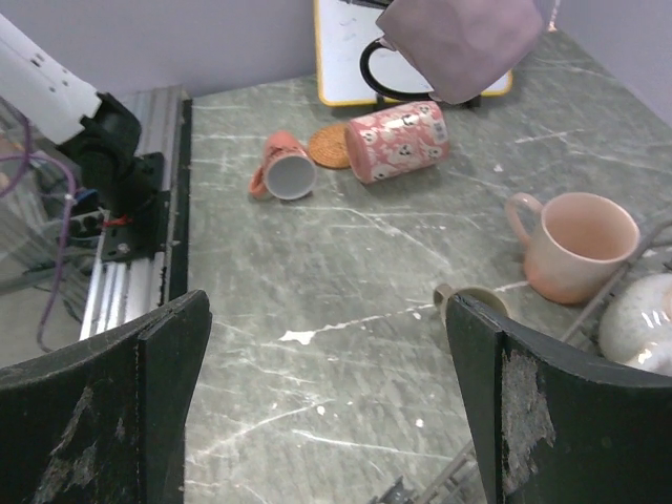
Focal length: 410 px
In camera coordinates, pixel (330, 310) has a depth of 46 centimeters.
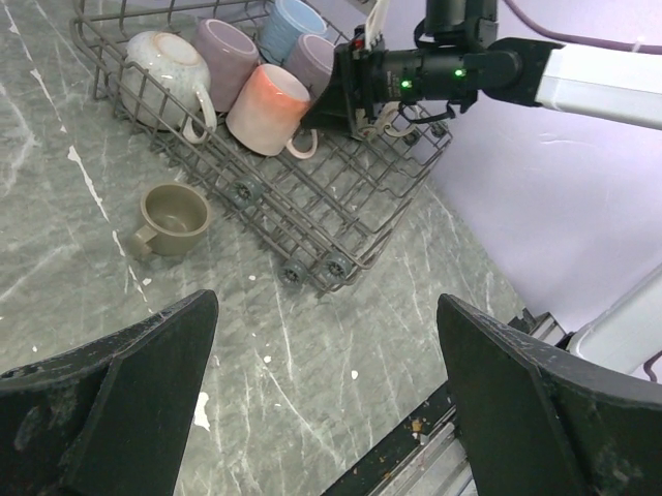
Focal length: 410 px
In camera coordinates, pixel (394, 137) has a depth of 79 centimeters.
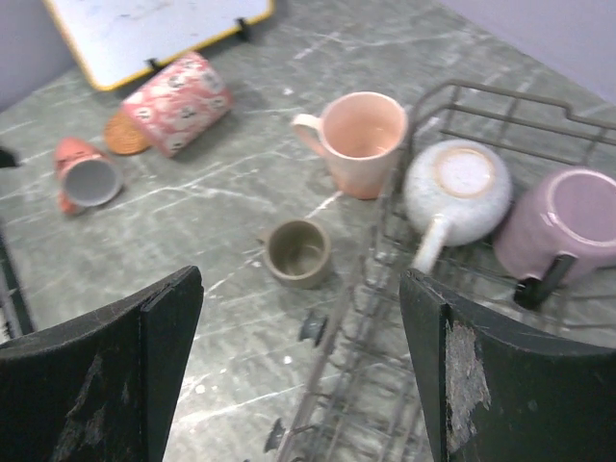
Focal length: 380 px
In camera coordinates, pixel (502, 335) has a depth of 8 centimeters.
